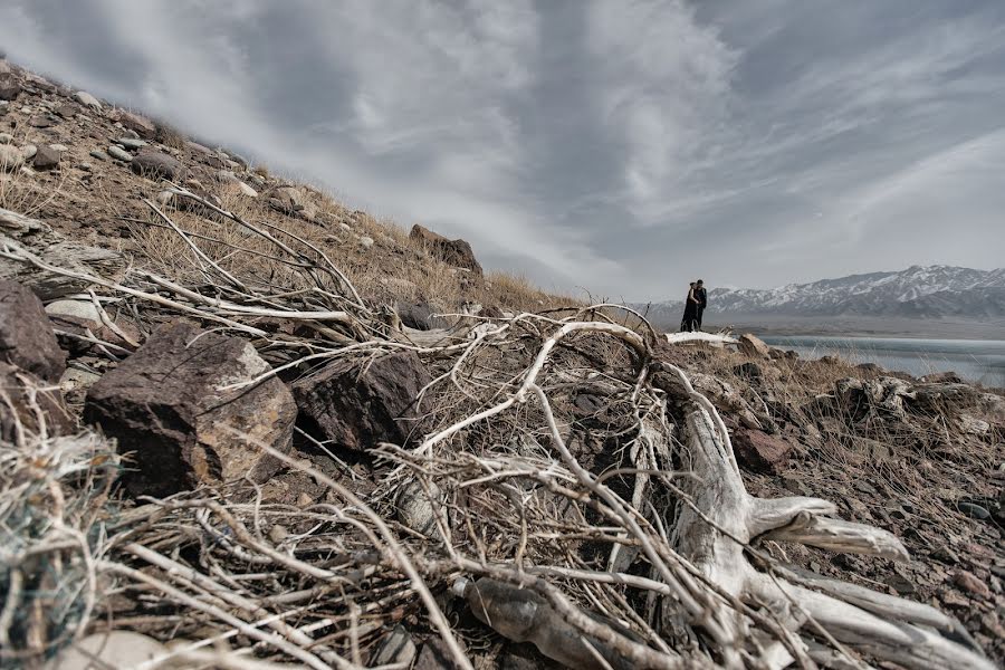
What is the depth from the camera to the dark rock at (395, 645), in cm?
140.2
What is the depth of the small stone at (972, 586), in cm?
176.6
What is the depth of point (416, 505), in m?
1.994
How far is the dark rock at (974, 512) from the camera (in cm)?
237.0
